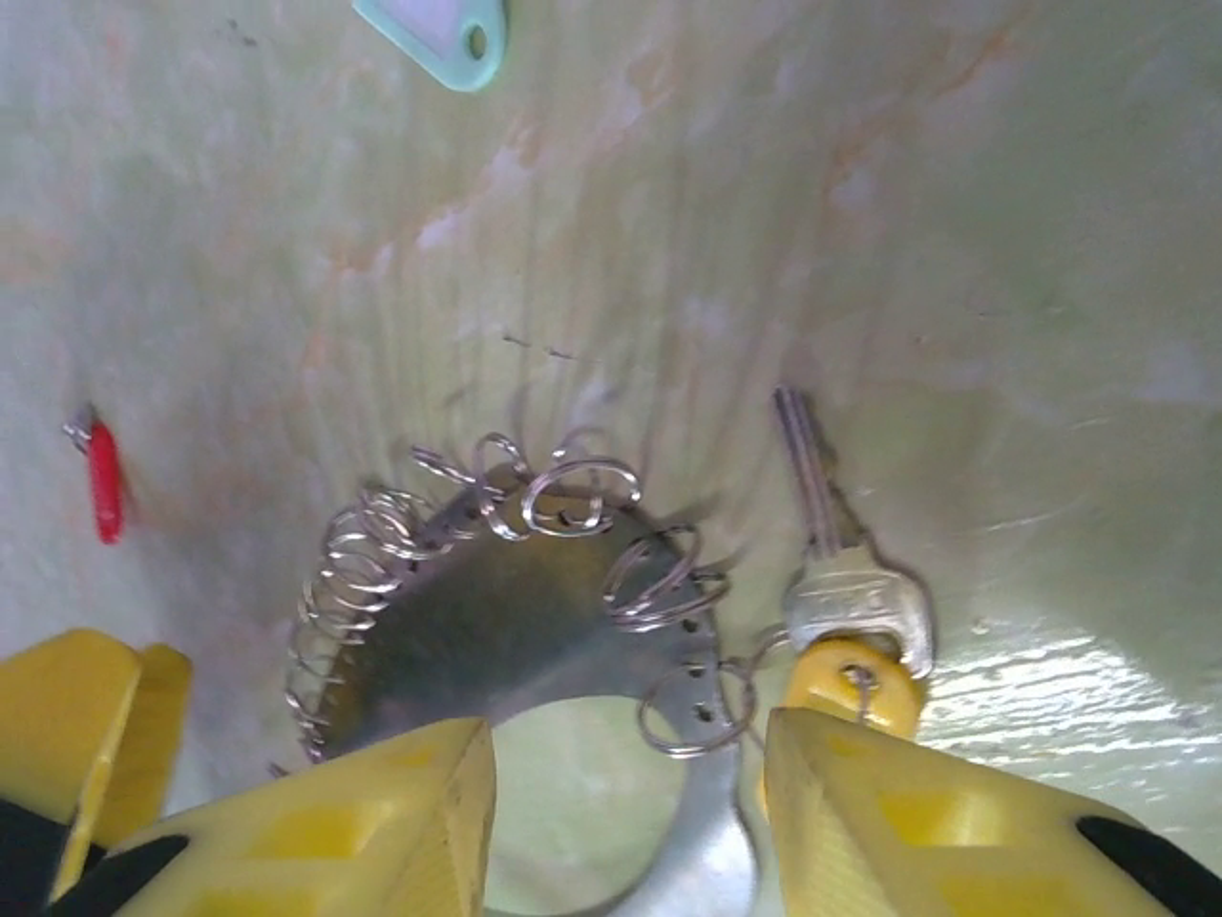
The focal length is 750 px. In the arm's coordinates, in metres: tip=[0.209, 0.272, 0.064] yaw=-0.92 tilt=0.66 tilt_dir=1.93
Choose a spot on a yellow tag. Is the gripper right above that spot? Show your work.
Yellow tag: pixel (850, 679)
Where the gripper would land: (802, 598)
Gap right in the image ≈ 0.011 m
Gap up in the image ≈ -0.011 m
Image right, in the arm's axes = (cos(yaw), sin(yaw)) = (cos(-0.92), sin(-0.92)) = (0.606, -0.796)
Image up, in the arm's axes = (-sin(yaw), cos(yaw)) = (0.796, 0.606)
Move = gap right × image right + gap up × image up = 0.011 × (0.606, -0.796) + (-0.011) × (0.796, 0.606) = (-0.002, -0.015) m
Goal = tip + move = (0.209, 0.272) + (-0.002, -0.015) = (0.207, 0.257) m
Distance to move = √((-0.002)² + (-0.015)²) = 0.015 m
Lined up (within 0.02 m)? 0.015 < 0.02, so yes
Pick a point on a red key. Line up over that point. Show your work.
Red key: pixel (100, 478)
Where the gripper would land: (802, 598)
Gap right in the image ≈ -0.283 m
Gap up in the image ≈ -0.016 m, ignoring height (the point only appears above the landing spot because of the viewpoint)
Image right, in the arm's axes = (cos(yaw), sin(yaw)) = (cos(-0.92), sin(-0.92)) = (0.606, -0.796)
Image up, in the arm's axes = (-sin(yaw), cos(yaw)) = (0.796, 0.606)
Move = gap right × image right + gap up × image up = -0.283 × (0.606, -0.796) + (-0.016) × (0.796, 0.606) = (-0.184, 0.216) m
Goal = tip + move = (0.209, 0.272) + (-0.184, 0.216) = (0.025, 0.488) m
Distance to move = √((-0.184)² + 0.216²) = 0.284 m
Already lined up (within 0.02 m)? 0.284 ≥ 0.02, so no
